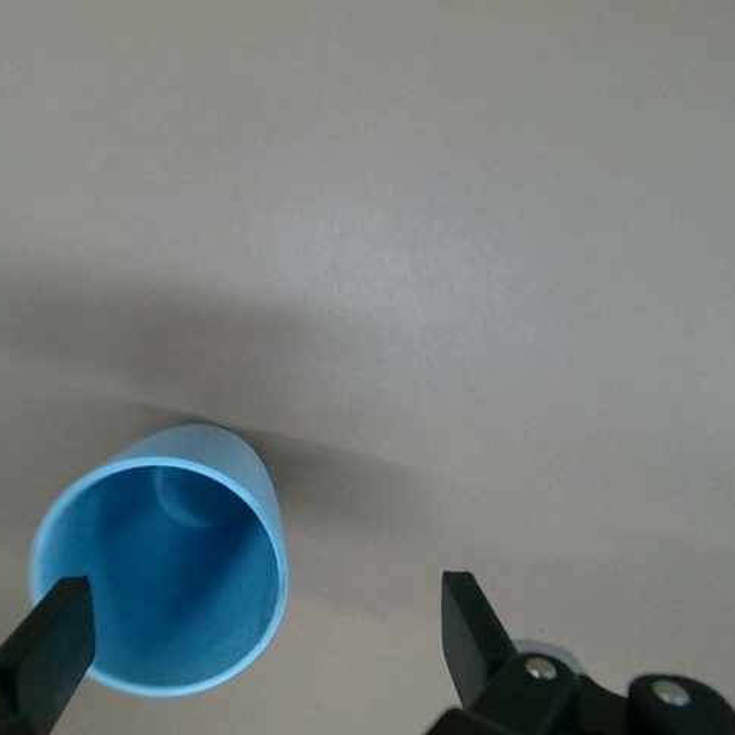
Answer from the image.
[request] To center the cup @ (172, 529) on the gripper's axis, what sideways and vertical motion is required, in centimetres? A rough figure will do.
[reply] Move 5 centimetres to the left and 3 centimetres down.
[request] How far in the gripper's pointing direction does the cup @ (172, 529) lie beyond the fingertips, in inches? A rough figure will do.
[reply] Around 4 inches forward.
